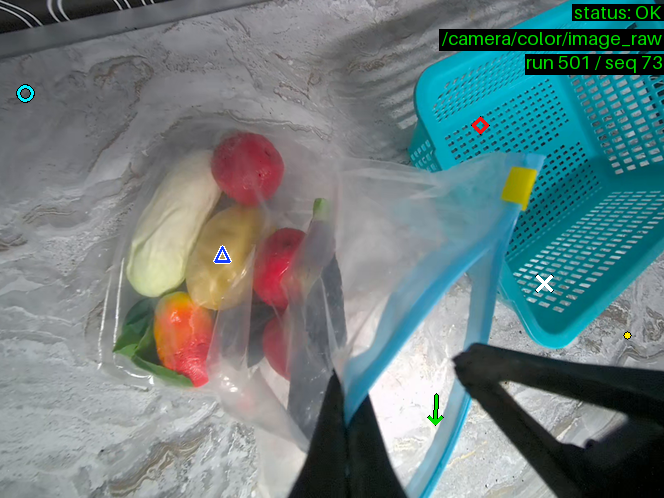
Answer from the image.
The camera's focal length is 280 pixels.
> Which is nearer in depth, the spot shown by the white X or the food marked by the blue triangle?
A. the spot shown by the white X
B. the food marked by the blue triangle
B
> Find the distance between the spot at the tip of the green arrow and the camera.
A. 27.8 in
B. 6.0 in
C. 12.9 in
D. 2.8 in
C
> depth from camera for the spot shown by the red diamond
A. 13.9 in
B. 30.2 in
A
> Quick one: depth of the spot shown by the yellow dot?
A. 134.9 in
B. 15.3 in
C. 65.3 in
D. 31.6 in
B
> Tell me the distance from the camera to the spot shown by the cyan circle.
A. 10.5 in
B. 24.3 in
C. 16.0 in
A
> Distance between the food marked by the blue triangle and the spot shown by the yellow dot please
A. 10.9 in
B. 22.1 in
B
